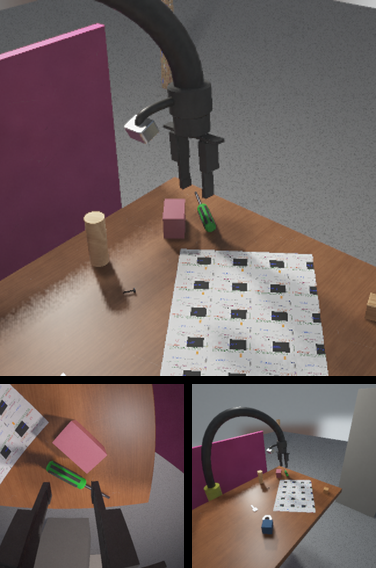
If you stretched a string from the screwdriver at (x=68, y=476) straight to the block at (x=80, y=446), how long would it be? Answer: Close to 0.058 metres.
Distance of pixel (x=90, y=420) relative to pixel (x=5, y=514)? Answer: Best guess: 1.977 metres.
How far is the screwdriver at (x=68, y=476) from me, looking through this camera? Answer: I'd estimate 0.187 metres.
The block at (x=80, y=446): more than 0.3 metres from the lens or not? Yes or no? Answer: no
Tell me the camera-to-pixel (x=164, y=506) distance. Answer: 1.408 metres, roughly.
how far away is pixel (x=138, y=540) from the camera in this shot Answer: About 1.704 metres.
